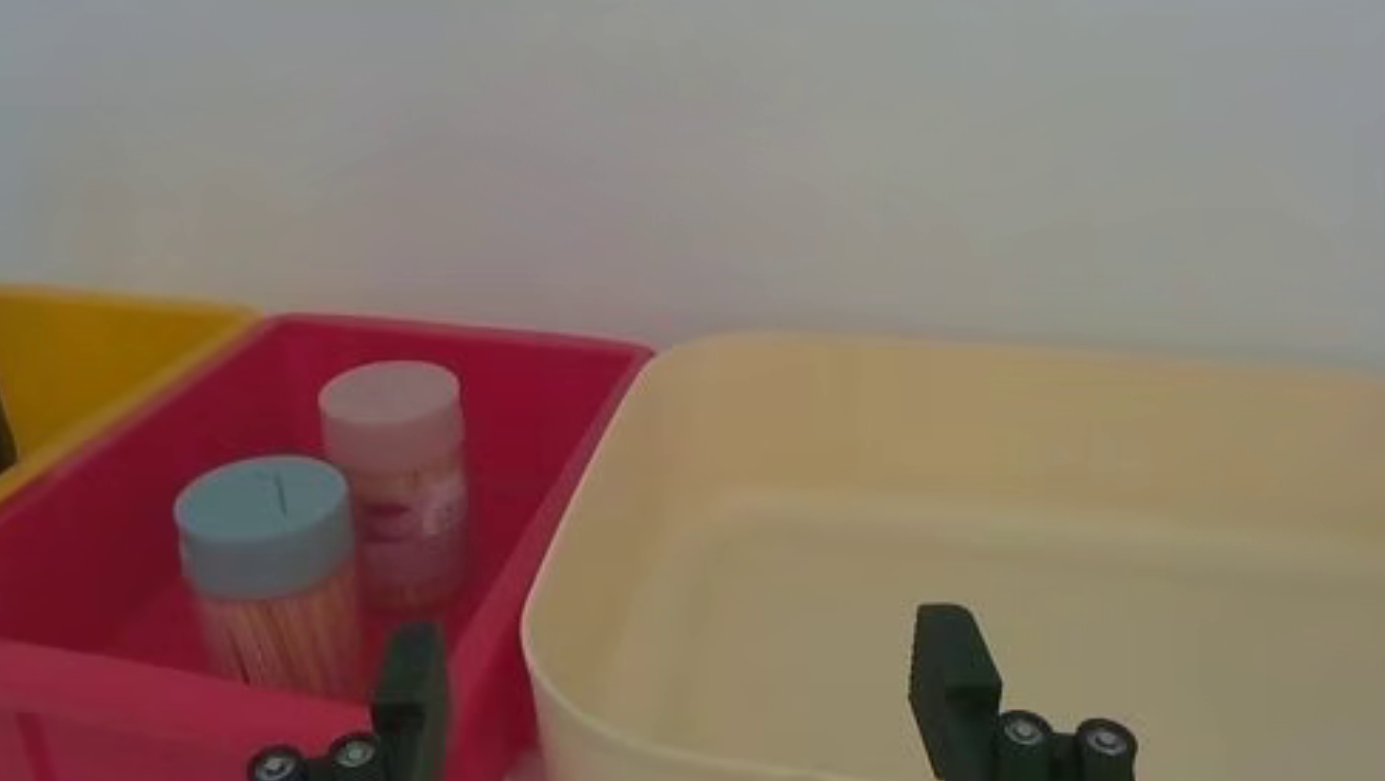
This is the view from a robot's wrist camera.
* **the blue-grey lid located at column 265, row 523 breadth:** 47 mm
